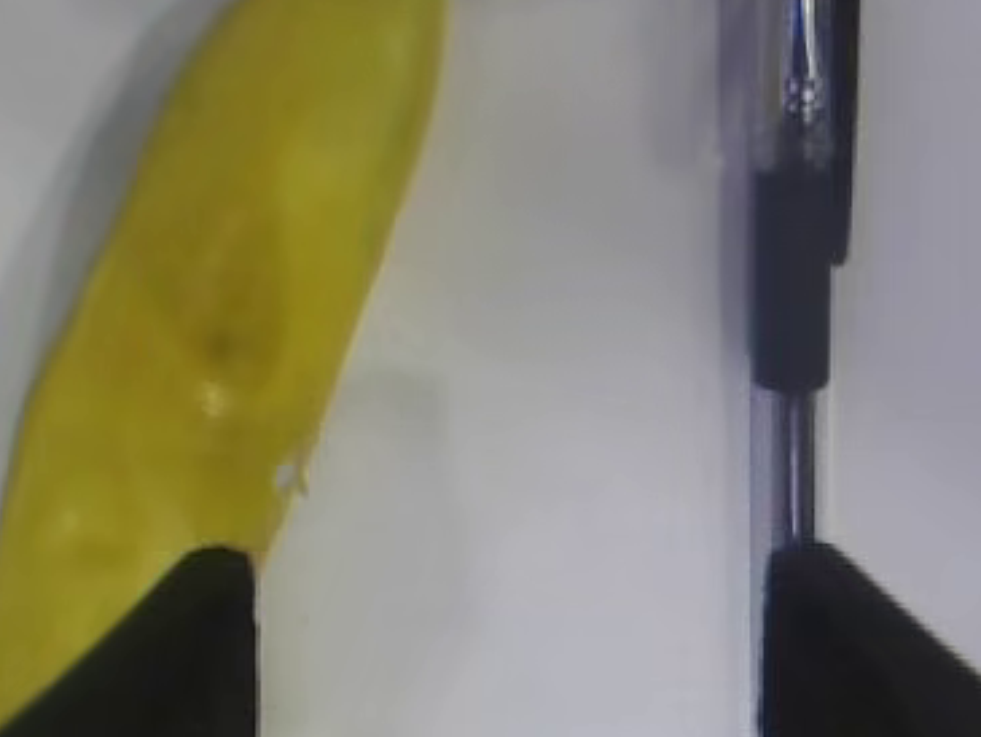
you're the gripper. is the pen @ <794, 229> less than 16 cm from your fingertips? Yes.
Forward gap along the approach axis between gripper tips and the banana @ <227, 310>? The along-axis distance from the fingertips to the banana @ <227, 310> works out to 4.1 cm.
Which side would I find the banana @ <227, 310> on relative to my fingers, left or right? In this image, the banana @ <227, 310> sits on the gripper's left.
